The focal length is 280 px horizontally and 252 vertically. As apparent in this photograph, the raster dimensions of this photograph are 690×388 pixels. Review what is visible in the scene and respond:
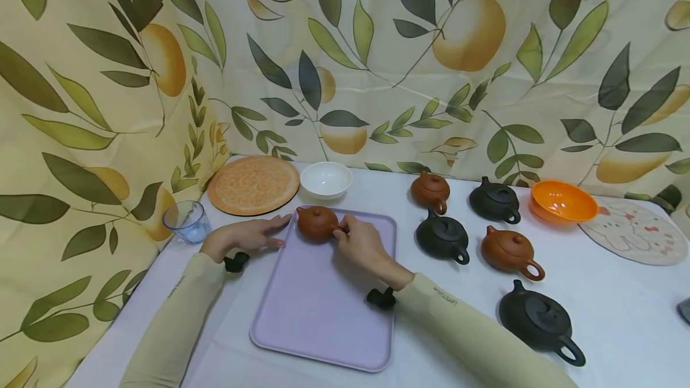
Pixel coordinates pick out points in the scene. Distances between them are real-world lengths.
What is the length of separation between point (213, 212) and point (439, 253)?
1.527 feet

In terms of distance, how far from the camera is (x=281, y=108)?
582 millimetres

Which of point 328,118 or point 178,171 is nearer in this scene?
point 178,171

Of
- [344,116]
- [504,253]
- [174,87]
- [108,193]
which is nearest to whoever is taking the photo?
[108,193]

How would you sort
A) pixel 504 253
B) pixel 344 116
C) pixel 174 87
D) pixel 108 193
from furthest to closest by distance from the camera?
pixel 344 116 > pixel 504 253 > pixel 174 87 > pixel 108 193

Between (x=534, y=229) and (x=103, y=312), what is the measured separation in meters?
0.771

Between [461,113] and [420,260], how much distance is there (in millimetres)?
312

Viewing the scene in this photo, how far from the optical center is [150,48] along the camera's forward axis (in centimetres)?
36.9

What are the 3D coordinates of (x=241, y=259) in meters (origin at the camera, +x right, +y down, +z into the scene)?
(-0.182, 0.127, 0.471)

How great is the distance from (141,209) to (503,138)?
0.681 m

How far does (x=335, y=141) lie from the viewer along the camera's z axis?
62.6 centimetres

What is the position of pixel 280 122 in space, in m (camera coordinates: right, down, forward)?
(-0.147, -0.181, 0.615)

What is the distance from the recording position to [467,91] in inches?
19.76

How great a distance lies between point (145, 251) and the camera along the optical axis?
460mm

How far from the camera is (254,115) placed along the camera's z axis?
606 mm

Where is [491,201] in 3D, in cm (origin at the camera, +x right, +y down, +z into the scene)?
(29.3, 1.7, 58.1)

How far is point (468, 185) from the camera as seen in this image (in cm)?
67.5

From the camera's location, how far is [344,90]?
52.8cm

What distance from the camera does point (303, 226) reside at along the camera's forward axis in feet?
1.730

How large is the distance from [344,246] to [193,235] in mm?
305

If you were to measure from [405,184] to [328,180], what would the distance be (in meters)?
0.186

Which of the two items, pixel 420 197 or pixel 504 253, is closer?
pixel 504 253

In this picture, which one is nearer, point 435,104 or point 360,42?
point 360,42
